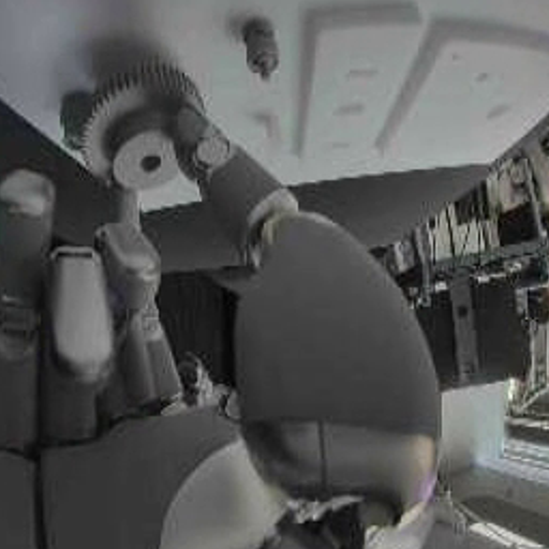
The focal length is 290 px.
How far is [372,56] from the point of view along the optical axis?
0.409 ft

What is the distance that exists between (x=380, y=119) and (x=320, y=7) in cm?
9.2

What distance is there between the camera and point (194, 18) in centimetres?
9.5

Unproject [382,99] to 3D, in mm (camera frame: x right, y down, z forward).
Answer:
(69, -80, 159)

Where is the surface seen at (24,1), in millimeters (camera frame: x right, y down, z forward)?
(-86, -83, 58)

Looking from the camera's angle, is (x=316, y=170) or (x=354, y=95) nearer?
(x=354, y=95)

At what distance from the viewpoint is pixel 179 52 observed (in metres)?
0.110

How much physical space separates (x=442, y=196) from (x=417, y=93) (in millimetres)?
270

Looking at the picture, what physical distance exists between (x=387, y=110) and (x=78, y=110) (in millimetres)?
181

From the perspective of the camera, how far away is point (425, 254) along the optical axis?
1.010 metres

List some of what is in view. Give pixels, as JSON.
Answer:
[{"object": "toothed gear", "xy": [138, 125]}]

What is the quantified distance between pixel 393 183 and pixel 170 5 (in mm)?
277

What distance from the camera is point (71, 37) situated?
0.083 metres

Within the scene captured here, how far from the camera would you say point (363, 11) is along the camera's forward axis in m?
0.104

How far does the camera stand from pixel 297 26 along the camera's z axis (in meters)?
0.110

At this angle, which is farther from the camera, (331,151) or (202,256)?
(202,256)

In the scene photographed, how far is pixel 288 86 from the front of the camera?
14.6 cm

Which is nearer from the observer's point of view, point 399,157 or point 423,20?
point 423,20
